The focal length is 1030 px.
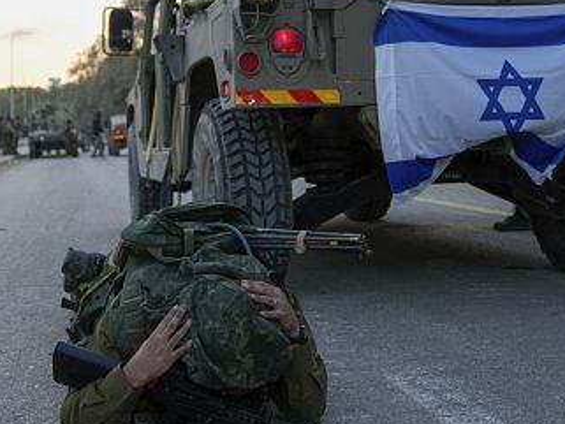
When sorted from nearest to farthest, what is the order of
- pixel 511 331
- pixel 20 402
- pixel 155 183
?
pixel 20 402
pixel 511 331
pixel 155 183

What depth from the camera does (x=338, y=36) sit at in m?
5.11

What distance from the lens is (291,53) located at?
504 cm

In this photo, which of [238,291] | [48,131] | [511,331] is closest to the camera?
[238,291]

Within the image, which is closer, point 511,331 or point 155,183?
point 511,331

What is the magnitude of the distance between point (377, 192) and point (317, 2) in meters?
1.33

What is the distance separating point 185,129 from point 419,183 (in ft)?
5.41

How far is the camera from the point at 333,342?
4623mm

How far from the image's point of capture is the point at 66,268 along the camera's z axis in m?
4.12

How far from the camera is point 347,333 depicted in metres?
4.81

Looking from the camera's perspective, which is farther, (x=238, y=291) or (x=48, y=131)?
(x=48, y=131)

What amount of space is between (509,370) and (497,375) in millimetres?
103

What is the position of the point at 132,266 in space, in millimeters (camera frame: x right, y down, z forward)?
(-502, 183, 3436)

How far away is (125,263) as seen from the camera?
11.6 ft

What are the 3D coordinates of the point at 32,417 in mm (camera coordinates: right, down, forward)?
(-862, 710, 3524)

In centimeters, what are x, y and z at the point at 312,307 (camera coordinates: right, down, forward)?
(16, 50, 544)

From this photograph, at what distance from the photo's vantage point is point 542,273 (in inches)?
257

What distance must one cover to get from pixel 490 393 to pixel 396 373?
410 mm

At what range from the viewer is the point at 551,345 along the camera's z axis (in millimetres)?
4547

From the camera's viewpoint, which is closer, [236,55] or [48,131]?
[236,55]

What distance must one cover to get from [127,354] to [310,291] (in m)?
2.81

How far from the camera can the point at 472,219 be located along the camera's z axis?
9968mm

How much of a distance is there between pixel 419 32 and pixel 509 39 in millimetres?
475
